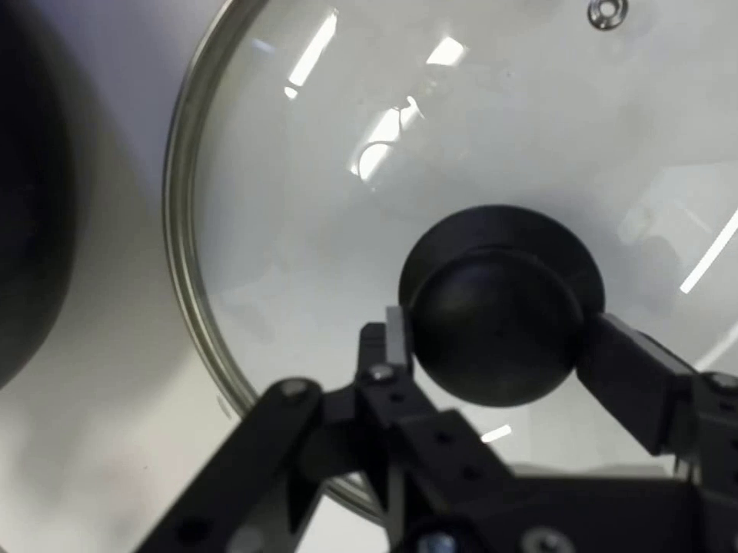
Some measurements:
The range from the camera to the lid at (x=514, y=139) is 7 inches.
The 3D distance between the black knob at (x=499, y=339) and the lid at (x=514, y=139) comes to 3 inches.
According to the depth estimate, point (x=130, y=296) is 10 inches from the camera.
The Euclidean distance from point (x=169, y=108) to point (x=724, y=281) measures 8 inches.
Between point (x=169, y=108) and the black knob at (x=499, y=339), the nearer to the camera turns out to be the black knob at (x=499, y=339).
